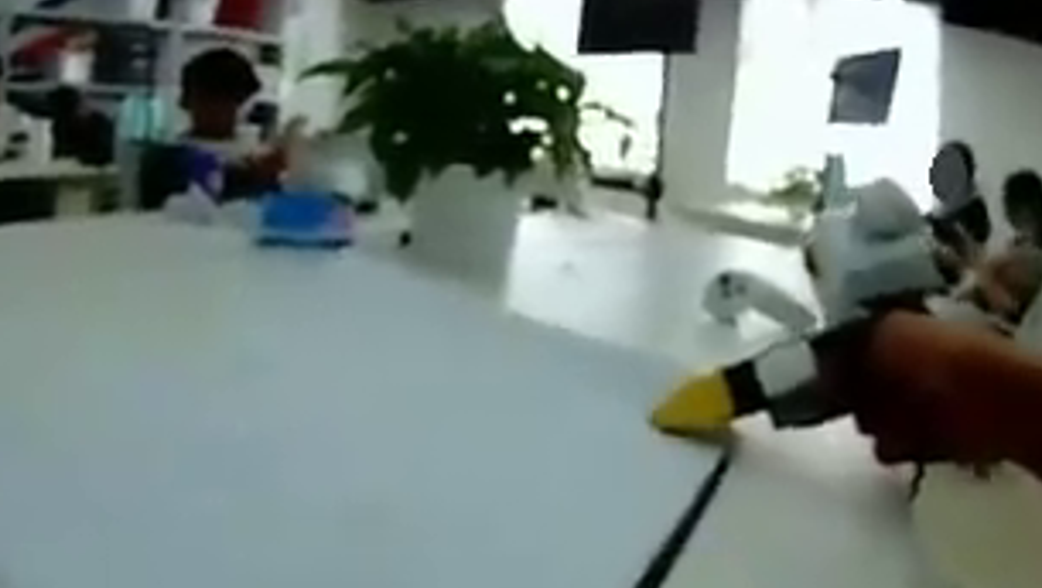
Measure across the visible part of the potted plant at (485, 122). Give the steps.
Real span ≈ 26.4 cm
Edges: (383, 184), (577, 68)
Span in pixels = √((577 − 383)² + (184 − 68)²) = 226 px
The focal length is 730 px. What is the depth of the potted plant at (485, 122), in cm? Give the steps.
Depth = focal length × real span / span in pixels = 730 × 26.4 / 226 = 85.3 cm
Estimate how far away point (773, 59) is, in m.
4.467
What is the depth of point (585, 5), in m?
2.218
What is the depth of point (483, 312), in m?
0.663
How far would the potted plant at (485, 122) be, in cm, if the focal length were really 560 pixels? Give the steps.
Depth = focal length × real span / span in pixels = 560 × 26.4 / 226 = 65.4 cm
